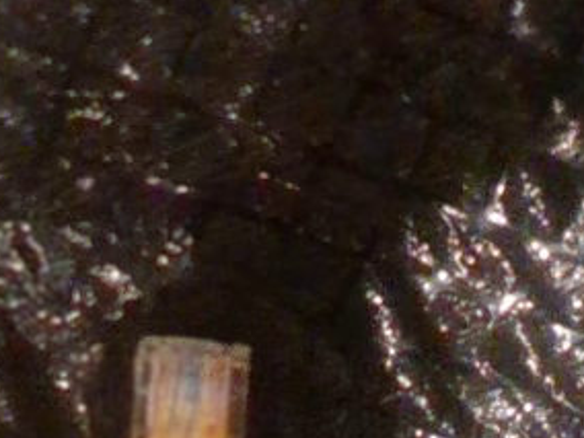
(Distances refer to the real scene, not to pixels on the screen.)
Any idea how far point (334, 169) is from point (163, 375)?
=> 2.8 centimetres
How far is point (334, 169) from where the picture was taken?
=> 13.0 centimetres
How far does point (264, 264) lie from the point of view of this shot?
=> 13.4 centimetres
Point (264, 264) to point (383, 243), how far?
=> 1.3 centimetres
